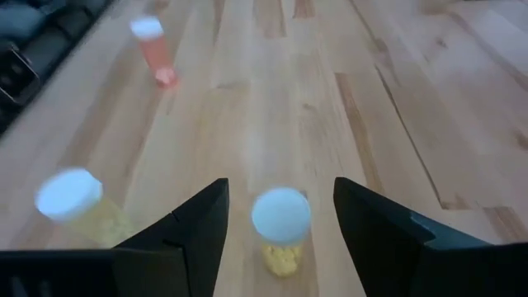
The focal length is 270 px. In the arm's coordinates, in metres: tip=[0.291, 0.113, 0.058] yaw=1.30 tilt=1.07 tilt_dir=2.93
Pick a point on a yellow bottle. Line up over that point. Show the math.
Yellow bottle: at (281, 227)
Spot straight below the gripper: (288, 206)
Gap right in the image ≈ -0.004 m
Gap up in the image ≈ -0.009 m
Image right, in the arm's axes = (cos(yaw), sin(yaw)) = (cos(1.30), sin(1.30)) = (0.267, 0.964)
Image up, in the arm's axes = (-sin(yaw), cos(yaw)) = (-0.964, 0.267)
Move = gap right · image right + gap up · image up = -0.004 · (0.267, 0.964) + (-0.009) · (-0.964, 0.267) = (0.008, -0.006) m
New position = tip + move = (0.291, 0.113) + (0.008, -0.006) = (0.299, 0.107) m
Length of the move = √(0.008² + (-0.006)²) = 0.010 m
Lined up before moving (within 0.02 m)? 0.010 < 0.02, so yes
